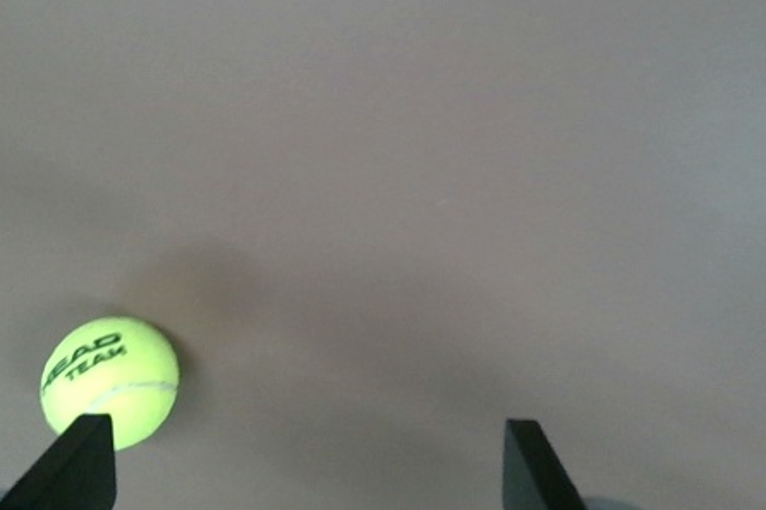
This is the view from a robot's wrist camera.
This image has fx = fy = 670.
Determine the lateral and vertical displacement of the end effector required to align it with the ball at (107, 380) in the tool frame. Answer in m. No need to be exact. 0.11 to the left, 0.05 down
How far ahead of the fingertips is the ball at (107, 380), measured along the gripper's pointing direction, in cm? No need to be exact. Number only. 15
